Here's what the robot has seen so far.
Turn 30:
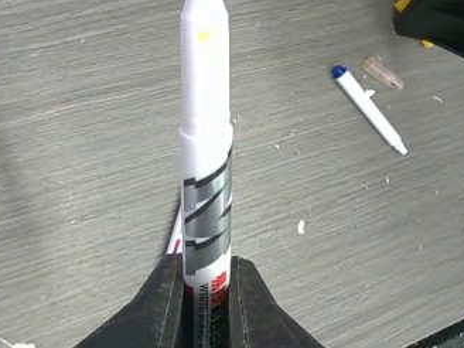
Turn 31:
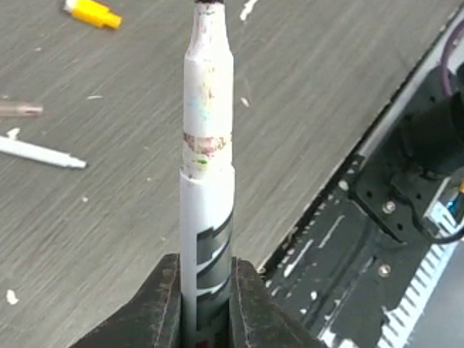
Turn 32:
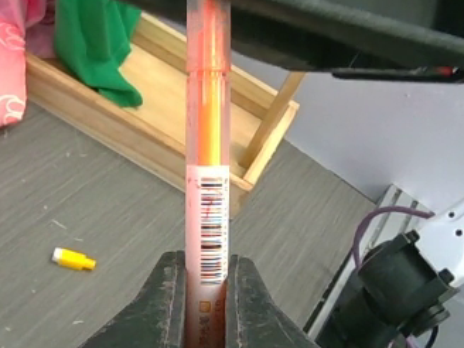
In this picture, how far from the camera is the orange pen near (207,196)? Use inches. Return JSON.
{"value_in": 4.7}
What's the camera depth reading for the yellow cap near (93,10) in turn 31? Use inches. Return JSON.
{"value_in": 16.0}
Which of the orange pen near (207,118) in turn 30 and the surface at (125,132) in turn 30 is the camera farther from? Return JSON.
{"value": "surface at (125,132) in turn 30"}
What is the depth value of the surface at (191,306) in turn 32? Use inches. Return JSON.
{"value_in": 4.7}
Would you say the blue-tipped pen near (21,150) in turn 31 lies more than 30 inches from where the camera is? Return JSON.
{"value": false}
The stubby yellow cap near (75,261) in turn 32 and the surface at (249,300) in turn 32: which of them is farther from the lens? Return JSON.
{"value": "stubby yellow cap near (75,261) in turn 32"}
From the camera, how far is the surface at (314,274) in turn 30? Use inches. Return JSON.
{"value_in": 15.0}
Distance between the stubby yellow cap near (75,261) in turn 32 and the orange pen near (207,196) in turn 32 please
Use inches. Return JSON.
{"value_in": 17.4}
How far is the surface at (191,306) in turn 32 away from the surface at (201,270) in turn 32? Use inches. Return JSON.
{"value_in": 0.3}
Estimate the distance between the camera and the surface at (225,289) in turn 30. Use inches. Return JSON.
{"value_in": 4.6}
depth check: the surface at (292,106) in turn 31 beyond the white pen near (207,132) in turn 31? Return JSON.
{"value": true}
